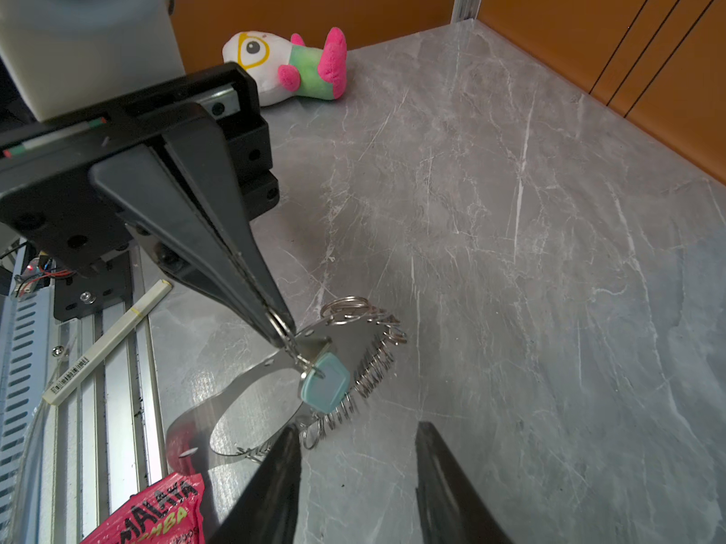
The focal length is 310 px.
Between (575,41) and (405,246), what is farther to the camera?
(575,41)

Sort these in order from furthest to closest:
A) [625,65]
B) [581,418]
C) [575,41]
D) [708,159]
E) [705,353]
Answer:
[575,41], [625,65], [708,159], [705,353], [581,418]

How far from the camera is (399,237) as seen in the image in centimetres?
36.2

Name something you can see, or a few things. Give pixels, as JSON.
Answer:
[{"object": "flat beige-grey band", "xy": [196, 424]}]

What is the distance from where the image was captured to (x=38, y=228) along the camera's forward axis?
0.101m

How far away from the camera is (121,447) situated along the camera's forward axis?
25.6 cm

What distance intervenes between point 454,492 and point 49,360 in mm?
388

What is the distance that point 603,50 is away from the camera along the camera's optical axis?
0.505 metres

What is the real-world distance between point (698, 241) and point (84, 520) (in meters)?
0.655

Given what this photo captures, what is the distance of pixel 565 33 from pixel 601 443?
2.055ft

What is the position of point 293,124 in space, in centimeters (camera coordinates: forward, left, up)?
(46.8, 10.8, 21.4)

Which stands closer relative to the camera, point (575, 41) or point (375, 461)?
point (375, 461)

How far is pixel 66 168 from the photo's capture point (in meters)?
0.093

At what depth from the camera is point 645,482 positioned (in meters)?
0.246

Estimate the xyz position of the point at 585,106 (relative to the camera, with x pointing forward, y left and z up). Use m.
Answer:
(0.494, -0.361, 0.252)

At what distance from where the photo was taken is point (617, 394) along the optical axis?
0.279 metres

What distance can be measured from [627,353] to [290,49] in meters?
0.547

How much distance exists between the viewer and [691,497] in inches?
9.54
